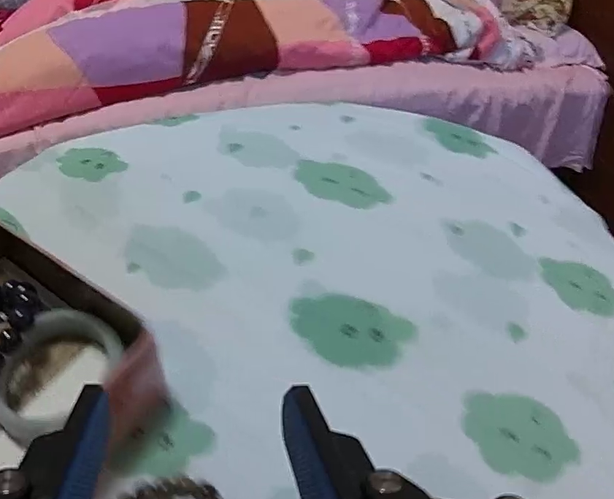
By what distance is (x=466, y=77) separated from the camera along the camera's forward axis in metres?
0.927

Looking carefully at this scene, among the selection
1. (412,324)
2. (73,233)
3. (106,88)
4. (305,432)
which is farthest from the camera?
(106,88)

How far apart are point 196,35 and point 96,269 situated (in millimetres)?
633

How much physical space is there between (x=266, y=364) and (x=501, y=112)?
96.0cm

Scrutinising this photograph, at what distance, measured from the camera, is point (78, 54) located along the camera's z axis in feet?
2.143

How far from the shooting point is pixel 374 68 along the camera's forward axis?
2.849ft

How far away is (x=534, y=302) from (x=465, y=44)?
2.979ft

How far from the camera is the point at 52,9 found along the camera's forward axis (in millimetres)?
777

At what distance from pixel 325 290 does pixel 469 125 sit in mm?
829

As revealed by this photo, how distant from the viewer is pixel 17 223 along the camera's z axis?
259 mm

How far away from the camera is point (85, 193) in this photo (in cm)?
28.5

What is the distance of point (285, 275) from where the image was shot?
0.822ft

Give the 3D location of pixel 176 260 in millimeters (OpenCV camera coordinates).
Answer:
(-76, 6, 252)

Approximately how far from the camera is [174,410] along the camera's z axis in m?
0.188

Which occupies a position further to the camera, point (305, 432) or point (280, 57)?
point (280, 57)

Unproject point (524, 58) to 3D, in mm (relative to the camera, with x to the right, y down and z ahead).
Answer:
(597, -489, 997)

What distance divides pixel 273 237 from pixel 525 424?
179 mm

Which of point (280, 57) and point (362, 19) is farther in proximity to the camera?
point (362, 19)

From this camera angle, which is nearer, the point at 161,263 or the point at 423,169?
the point at 161,263

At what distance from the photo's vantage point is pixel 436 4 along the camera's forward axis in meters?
0.996

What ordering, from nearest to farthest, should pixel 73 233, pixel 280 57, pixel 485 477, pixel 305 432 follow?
1. pixel 305 432
2. pixel 485 477
3. pixel 73 233
4. pixel 280 57

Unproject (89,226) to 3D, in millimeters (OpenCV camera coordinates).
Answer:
(-140, -17, 266)

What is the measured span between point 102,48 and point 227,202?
1.884ft
